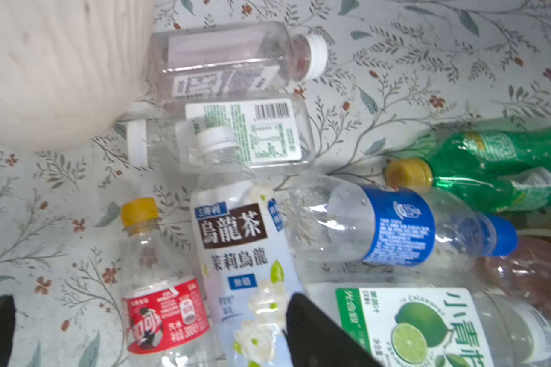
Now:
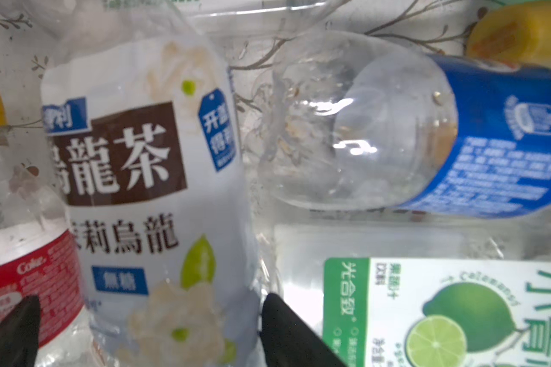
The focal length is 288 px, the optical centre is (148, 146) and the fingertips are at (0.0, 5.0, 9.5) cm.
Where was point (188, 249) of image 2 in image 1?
[271, 264]
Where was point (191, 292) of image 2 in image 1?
[276, 285]
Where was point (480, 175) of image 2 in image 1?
[393, 236]
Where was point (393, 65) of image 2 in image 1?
[343, 189]
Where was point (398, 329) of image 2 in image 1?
[385, 332]
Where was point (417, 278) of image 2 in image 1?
[386, 299]
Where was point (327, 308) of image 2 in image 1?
[343, 319]
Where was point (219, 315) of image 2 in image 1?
[287, 299]
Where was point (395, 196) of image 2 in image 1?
[359, 251]
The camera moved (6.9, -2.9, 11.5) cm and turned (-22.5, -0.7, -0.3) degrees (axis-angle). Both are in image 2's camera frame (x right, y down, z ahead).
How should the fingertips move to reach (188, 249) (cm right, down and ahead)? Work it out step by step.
Match in image 1: (271, 264)
Lens distortion: small, but non-square pixels can throw off triangulation
Depth ≈ 7.4 cm
Right of the camera ≈ 1.0 cm
Down from the camera ≈ 2.5 cm
From the fingertips = (right, down, depth) - fingertips = (1.0, 2.5, 7.4) - (0.0, 5.0, 9.5) = (1.0, -2.5, -2.1) cm
Between the fingers? no
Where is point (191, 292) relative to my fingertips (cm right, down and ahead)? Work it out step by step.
Match in image 1: (276, 285)
Lens distortion: small
Corrected for the turn = (276, 285) rotated by (22.5, 0.7, 0.3) degrees = (267, 163)
Shift in y = 163 - 292 = -129 px
Pixels from centre = 163 - 146 = 17 px
Depth = (focal length × move down - pixels from centre × move ahead) / shift = (288 × (-2.9) - 17 × 11.5) / (-129) = (-835.2 - 195.5) / (-129) = -1030.7 / (-129) = 8.0 cm
Right of the camera ≈ 1.2 cm
Down from the camera ≈ 3.8 cm
From the fingertips = (right, down, depth) - fingertips = (1.2, 3.8, 8.0) - (0.0, 5.0, 9.5) = (1.2, -1.2, -1.5) cm
Between the fingers? maybe
